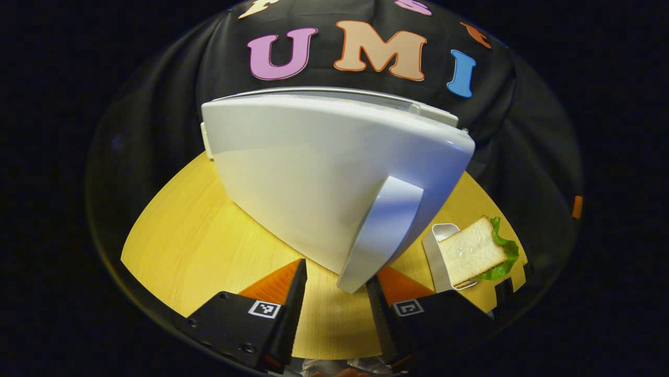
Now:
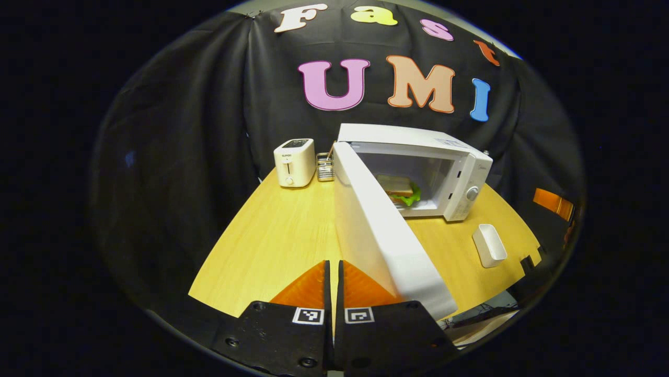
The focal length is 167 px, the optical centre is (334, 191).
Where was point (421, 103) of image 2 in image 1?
[378, 68]
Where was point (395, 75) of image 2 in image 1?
[345, 38]
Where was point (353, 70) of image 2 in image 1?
[298, 39]
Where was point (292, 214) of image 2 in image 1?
[199, 190]
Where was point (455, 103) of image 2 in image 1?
[426, 71]
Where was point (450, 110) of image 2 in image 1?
[419, 77]
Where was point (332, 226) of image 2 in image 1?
[224, 205]
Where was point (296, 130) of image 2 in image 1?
hidden
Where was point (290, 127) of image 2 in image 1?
hidden
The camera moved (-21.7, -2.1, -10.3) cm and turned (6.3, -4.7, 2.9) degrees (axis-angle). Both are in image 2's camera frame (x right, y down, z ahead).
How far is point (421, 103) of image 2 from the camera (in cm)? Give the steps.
Match in image 1: (378, 68)
Lens distortion: too large to triangulate
Depth ≈ 57.7 cm
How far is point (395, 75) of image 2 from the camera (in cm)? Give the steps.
Match in image 1: (345, 38)
Lens distortion: too large to triangulate
Depth ≈ 51.4 cm
